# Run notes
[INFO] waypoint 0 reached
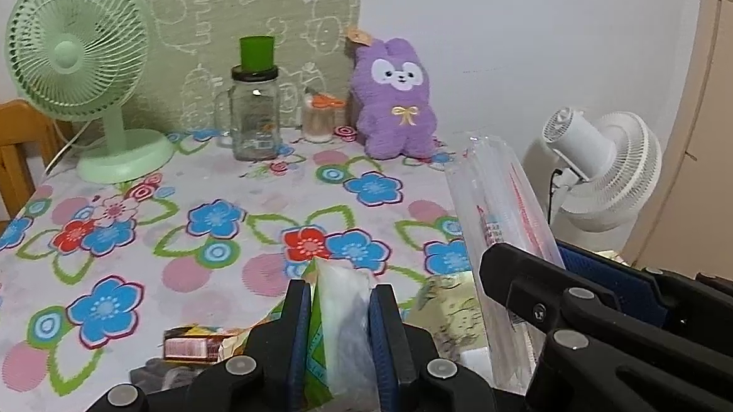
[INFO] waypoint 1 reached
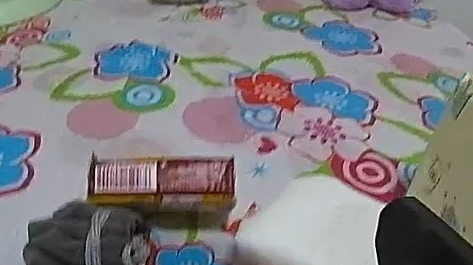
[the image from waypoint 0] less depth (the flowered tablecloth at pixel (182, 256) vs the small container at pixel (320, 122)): flowered tablecloth
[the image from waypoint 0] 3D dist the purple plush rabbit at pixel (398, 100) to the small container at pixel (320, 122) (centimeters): 14
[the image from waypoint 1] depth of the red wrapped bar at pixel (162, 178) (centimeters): 26
